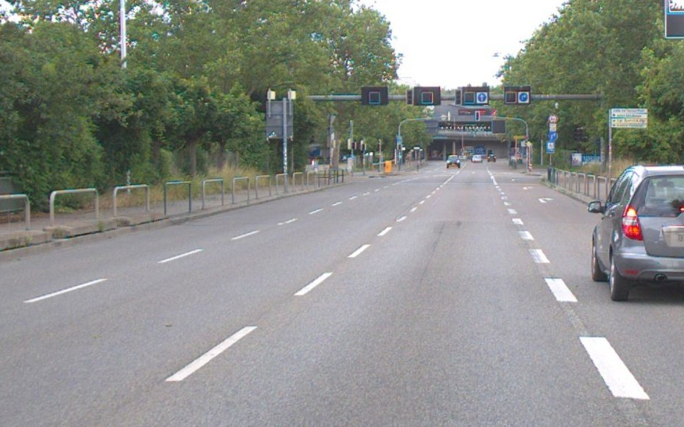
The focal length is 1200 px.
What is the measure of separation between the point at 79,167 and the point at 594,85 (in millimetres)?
43326

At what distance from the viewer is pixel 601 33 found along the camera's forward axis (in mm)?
70178

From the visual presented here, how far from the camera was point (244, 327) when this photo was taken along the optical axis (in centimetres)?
1172

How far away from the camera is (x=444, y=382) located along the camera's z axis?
8.67 metres

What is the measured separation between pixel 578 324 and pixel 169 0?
60.6 m

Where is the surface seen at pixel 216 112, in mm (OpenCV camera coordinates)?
(-5094, -3983, 50055)

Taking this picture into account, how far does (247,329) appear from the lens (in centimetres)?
1150

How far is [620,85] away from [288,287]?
64.3 metres

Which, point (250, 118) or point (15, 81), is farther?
point (250, 118)

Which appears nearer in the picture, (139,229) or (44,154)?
(139,229)

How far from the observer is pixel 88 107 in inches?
1349

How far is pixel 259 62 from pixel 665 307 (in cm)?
5695

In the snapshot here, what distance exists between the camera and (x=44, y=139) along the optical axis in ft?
118

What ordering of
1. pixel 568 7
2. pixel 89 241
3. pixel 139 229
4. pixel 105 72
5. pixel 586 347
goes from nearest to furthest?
pixel 586 347
pixel 89 241
pixel 139 229
pixel 105 72
pixel 568 7

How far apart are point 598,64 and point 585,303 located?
60.9 metres

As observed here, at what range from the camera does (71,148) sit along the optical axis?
125 ft

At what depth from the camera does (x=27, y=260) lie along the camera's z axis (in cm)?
2218

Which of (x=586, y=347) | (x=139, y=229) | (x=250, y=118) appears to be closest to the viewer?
(x=586, y=347)

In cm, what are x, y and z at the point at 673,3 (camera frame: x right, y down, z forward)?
(1099, -666, 3883)

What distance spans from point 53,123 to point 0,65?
2532 millimetres

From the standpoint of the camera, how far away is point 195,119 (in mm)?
48126

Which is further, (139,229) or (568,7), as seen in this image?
(568,7)

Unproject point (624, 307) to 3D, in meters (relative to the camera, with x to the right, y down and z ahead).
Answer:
(3.11, 1.00, 13.08)
